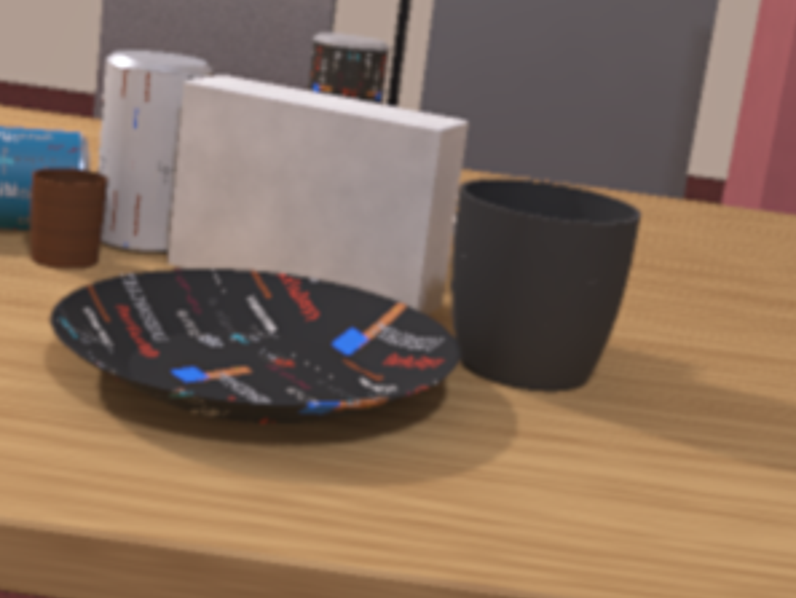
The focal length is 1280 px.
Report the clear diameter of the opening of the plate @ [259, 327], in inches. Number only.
8

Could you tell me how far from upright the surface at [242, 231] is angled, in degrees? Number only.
0

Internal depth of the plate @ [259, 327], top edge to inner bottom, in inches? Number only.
1

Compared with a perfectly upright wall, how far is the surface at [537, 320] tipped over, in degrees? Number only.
8

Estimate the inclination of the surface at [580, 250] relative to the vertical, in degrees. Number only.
1

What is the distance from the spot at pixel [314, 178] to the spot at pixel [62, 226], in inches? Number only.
6

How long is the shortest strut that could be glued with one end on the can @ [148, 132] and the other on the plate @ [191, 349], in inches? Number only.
4

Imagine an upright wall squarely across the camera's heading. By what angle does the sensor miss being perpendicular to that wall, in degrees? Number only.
73

